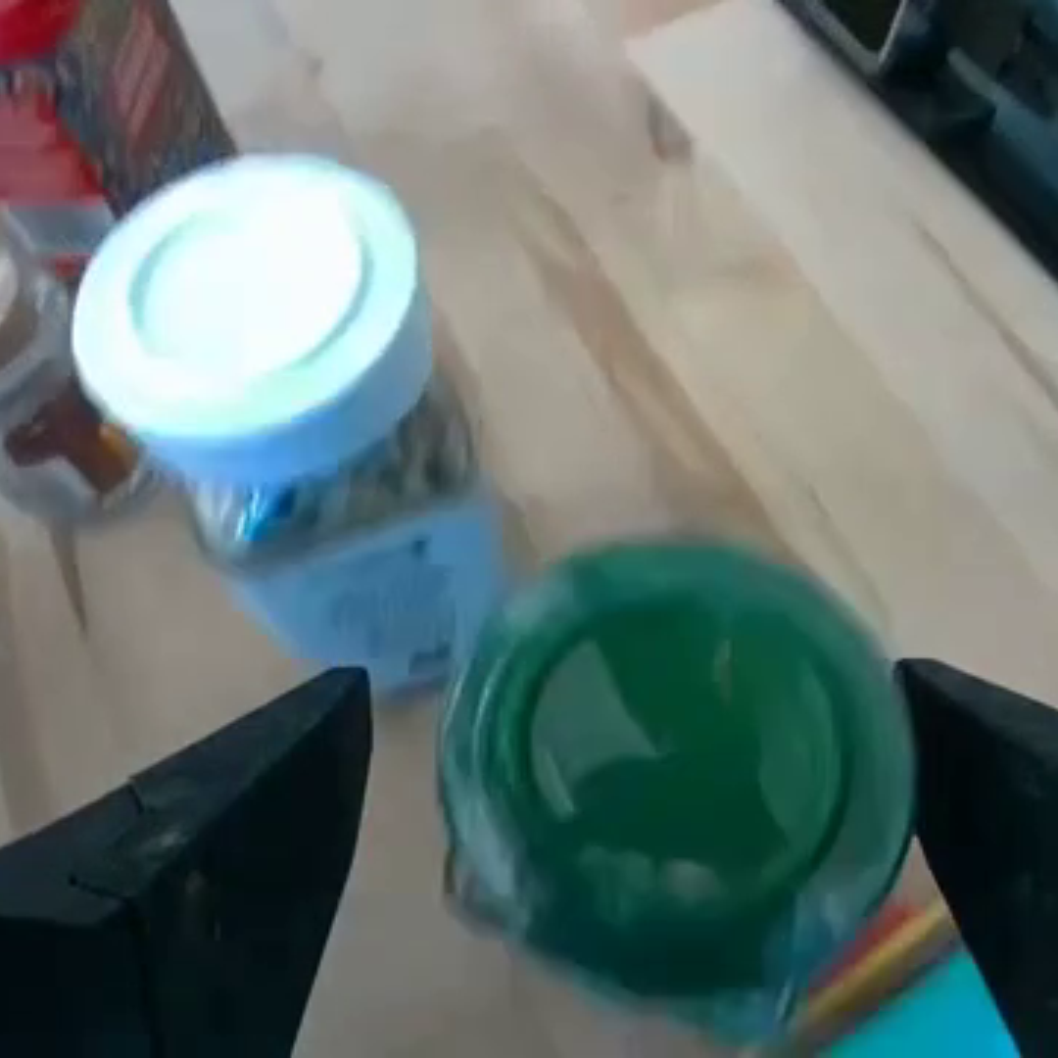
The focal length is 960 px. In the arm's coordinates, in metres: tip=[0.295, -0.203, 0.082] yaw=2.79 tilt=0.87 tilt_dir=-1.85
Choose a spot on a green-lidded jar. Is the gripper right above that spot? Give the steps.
Green-lidded jar: pixel (671, 747)
Going straight down, the gripper lands at: (620, 703)
Offset right in the picture: about 0.005 m
Offset up in the picture: about -0.011 m
Picture right, in the arm's axes = (cos(yaw), sin(yaw)) = (cos(2.79), sin(2.79)) = (-0.939, 0.344)
Picture up, in the arm's axes = (-sin(yaw), cos(yaw)) = (-0.344, -0.939)
Move = offset right * picture right + offset up * picture up = 0.005 * (-0.939, 0.344) + (-0.011) * (-0.344, -0.939) = (-0.001, 0.012) m
Target = tip + move = (0.295, -0.203) + (-0.001, 0.012) = (0.294, -0.191) m
Length of the move = sqrt((-0.001)^2 + 0.012^2) = 0.012 m
Lined up (within 0.02 m)? 0.012 < 0.02, so yes
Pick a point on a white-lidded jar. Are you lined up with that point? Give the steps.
White-lidded jar: pixel (268, 351)
Going straight down, the gripper lands at: (620, 703)
Offset right in the picture: about -0.040 m
Offset up in the picture: about 0.040 m
Picture right, in the arm's axes = (cos(yaw), sin(yaw)) = (cos(2.79), sin(2.79)) = (-0.939, 0.344)
Picture up, in the arm's axes = (-sin(yaw), cos(yaw)) = (-0.344, -0.939)
Move = offset right * picture right + offset up * picture up = -0.040 * (-0.939, 0.344) + 0.040 * (-0.344, -0.939) = (0.024, -0.051) m
Target = tip + move = (0.295, -0.203) + (0.024, -0.051) = (0.319, -0.254) m
Length of the move = sqrt(0.024^2 + (-0.051)^2) = 0.056 m
Lined up (within 0.02 m)? 0.056 >= 0.02, so no
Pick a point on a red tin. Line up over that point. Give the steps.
Red tin: pixel (27, 72)
Going straight down, the gripper lands at: (620, 703)
Offset right in the picture: about -0.119 m
Offset up in the picture: about 0.147 m
Picture right, in the arm's axes = (cos(yaw), sin(yaw)) = (cos(2.79), sin(2.79)) = (-0.939, 0.344)
Picture up, in the arm's axes = (-sin(yaw), cos(yaw)) = (-0.344, -0.939)
Move = offset right * picture right + offset up * picture up = -0.119 * (-0.939, 0.344) + 0.147 * (-0.344, -0.939) = (0.061, -0.179) m
Target = tip + move = (0.295, -0.203) + (0.061, -0.179) = (0.356, -0.382) m
Length of the move = sqrt(0.061^2 + (-0.179)^2) = 0.189 m
Already lined up (within 0.02 m)? 0.189 >= 0.02, so no
